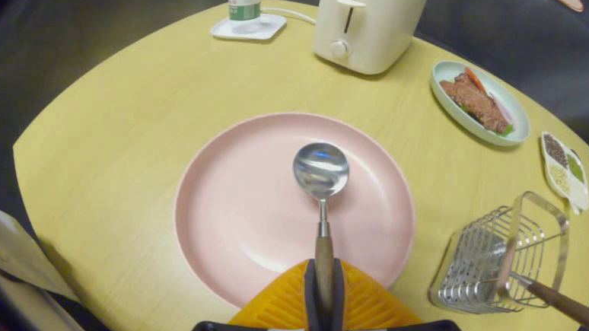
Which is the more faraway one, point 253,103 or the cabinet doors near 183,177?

not in this picture

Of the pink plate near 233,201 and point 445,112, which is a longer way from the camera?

point 445,112

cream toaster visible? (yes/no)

yes

